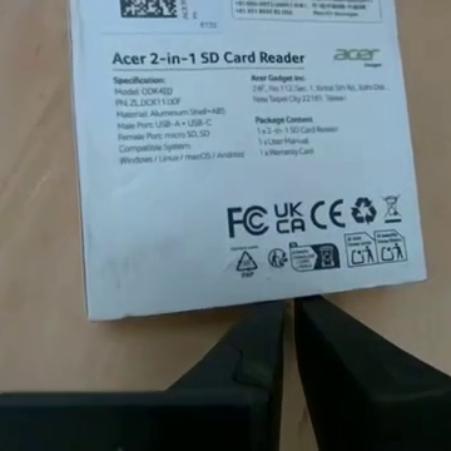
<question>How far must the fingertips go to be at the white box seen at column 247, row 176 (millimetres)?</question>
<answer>39 millimetres</answer>
